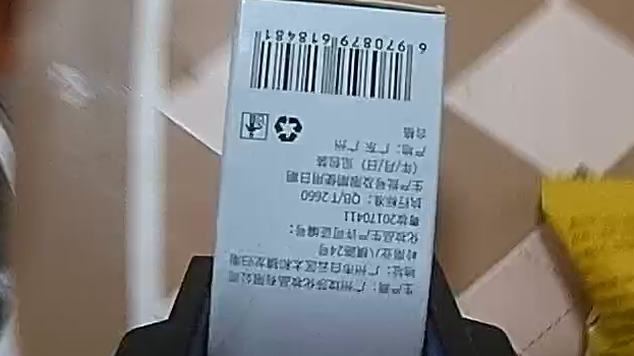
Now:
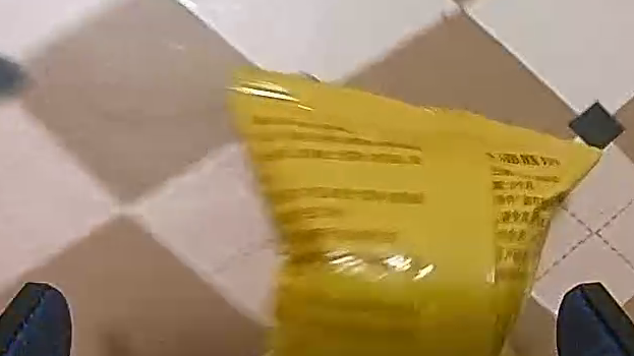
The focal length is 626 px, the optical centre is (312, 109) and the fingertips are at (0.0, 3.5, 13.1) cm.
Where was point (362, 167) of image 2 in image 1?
out of view
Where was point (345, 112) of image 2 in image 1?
out of view
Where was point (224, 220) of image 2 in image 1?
[529, 304]
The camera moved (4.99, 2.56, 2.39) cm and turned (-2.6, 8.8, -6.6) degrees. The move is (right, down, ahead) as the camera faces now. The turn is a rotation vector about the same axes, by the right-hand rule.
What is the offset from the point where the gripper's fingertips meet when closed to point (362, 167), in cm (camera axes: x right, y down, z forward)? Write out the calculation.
Same point in image 1: out of view, so can't triangulate
Depth by eye ≈ 12.9 cm
Right of the camera = (x - centre x) * depth / focal length = (362 - 312) * 12.9 / 626 = 1.0 cm
Down from the camera = (y - centre y) * depth / focal length = (167 - 109) * 12.9 / 626 = 1.2 cm
From the fingertips = (right, down, depth) - fingertips = (1.0, 1.2, 12.9) - (0.0, 3.5, 13.1) = (1.0, -2.3, -0.2) cm
Between the fingers? no
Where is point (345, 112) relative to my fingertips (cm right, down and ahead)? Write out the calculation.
Same point in image 1: out of view, so can't triangulate
Depth by eye ≈ 14.0 cm
Right of the camera = (x - centre x) * depth / focal length = (345 - 312) * 14.0 / 626 = 0.7 cm
Down from the camera = (y - centre y) * depth / focal length = (112 - 109) * 14.0 / 626 = 0.1 cm
From the fingertips = (right, down, depth) - fingertips = (0.7, 0.1, 14.0) - (0.0, 3.5, 13.1) = (0.7, -3.4, 0.9) cm
Between the fingers? no
